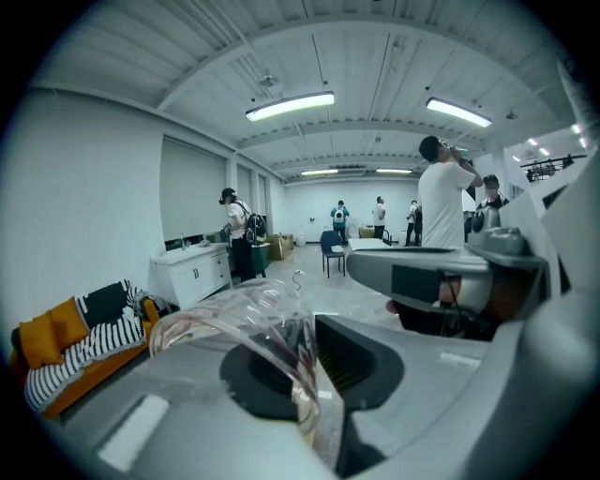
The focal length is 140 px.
At what distance from the camera does the spot at (362, 307) appear, in m? No need to be exact. Digits only. Answer: 1.6
What's the distance to the spot at (200, 204) from the camera position, in m? No need to be exact. Digits only. Answer: 2.1
Q: distance between the spot at (278, 157) and the spot at (362, 307), in m? No need to be exact. Digits only. Answer: 3.9
